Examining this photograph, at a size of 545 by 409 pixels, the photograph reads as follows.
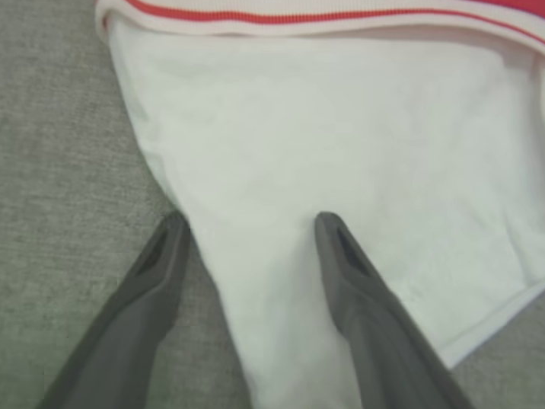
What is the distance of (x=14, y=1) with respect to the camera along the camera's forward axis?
0.119m

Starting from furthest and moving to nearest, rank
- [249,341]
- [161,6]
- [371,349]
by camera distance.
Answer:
[161,6], [249,341], [371,349]

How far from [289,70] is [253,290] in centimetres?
6.9

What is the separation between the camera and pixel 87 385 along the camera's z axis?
60 millimetres

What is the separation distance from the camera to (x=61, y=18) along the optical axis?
119mm

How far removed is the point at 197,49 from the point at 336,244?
74 millimetres

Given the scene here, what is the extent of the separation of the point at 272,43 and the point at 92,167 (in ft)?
0.223

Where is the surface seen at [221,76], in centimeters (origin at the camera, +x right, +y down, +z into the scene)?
(-1.6, -4.0, 11.4)

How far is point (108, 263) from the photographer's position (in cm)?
9.3

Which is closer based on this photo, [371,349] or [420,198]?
[371,349]

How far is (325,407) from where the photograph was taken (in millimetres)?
90

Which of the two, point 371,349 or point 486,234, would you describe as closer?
point 371,349

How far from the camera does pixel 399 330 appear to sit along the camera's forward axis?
0.226 ft

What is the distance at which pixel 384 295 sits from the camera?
75 millimetres

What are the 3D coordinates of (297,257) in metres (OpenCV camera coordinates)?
(0.007, 0.014, 0.100)

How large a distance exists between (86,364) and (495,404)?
0.099 m

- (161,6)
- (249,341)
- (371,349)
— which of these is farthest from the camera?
(161,6)

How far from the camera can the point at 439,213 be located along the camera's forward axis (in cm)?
10.9

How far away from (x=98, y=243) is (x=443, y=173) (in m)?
0.099

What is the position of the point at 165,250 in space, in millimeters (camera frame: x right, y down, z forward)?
(-25, 11, 86)

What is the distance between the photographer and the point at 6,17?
0.379ft
